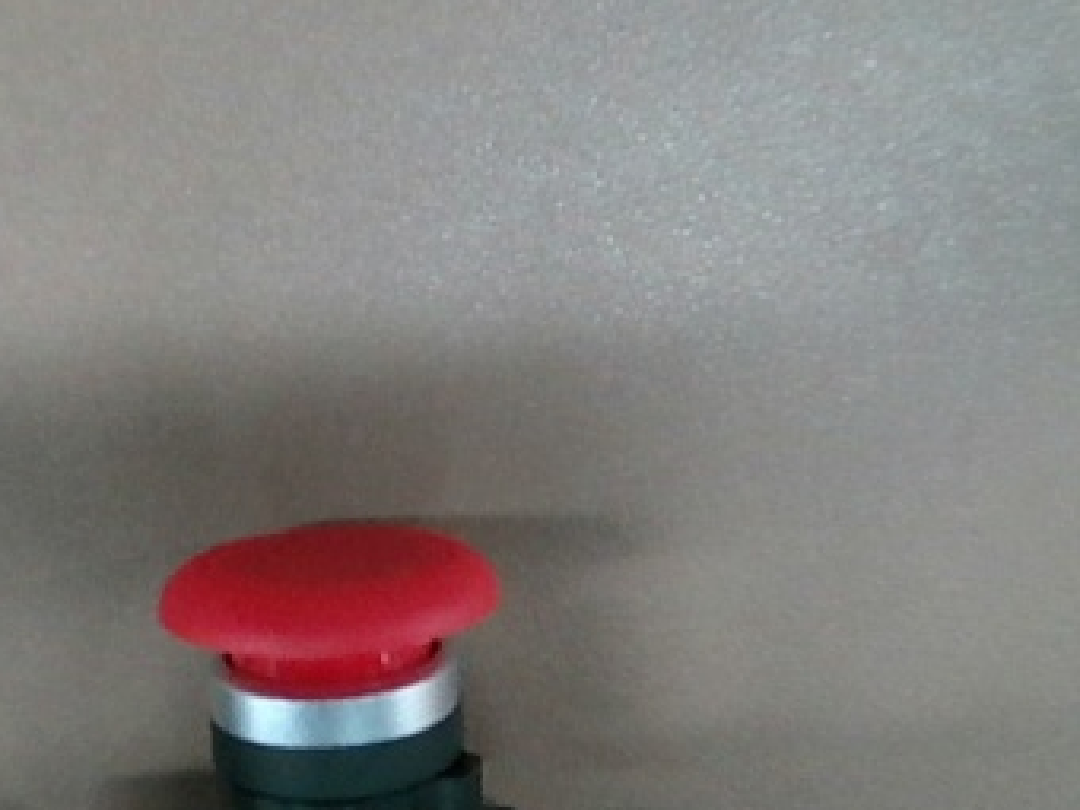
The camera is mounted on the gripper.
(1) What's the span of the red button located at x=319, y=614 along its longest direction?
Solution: Around 3.8 cm long.
